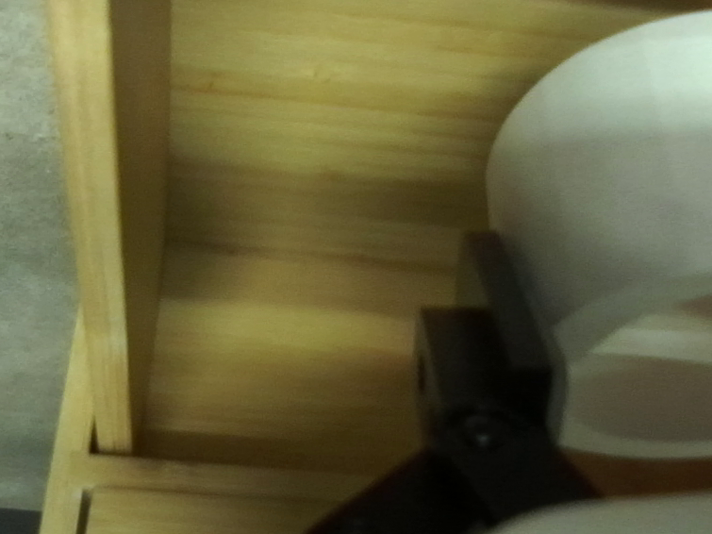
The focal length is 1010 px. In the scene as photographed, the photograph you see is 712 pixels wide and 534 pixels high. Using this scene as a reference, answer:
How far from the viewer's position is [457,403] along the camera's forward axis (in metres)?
0.120

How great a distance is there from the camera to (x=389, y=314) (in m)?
0.227

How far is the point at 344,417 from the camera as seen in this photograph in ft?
0.672

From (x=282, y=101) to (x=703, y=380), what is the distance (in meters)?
0.092

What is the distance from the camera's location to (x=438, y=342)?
13.8cm

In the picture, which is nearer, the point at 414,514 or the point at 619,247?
the point at 414,514

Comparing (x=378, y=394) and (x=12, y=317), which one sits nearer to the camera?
(x=378, y=394)

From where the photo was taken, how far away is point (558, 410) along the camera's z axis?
12.3 centimetres

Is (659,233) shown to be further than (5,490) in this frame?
No

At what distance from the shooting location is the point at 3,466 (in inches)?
16.89

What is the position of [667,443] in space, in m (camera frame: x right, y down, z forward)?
(0.051, 0.029, 0.172)

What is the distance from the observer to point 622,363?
16.7cm

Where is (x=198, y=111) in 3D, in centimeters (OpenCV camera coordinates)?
(-3.2, -3.1, 20.0)

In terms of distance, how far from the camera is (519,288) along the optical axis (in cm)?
13.6

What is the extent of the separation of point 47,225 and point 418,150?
0.353 ft

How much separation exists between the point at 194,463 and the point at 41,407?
0.209m

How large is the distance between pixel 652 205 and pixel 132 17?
70 millimetres

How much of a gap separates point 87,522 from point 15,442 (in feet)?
0.828

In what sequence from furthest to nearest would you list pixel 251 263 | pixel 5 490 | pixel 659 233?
pixel 5 490 → pixel 251 263 → pixel 659 233

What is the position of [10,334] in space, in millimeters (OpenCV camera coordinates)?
(-111, 22, 317)

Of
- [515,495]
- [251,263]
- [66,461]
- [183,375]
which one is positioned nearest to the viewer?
[515,495]

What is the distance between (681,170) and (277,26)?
0.081m

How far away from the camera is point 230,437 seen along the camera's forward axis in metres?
0.194
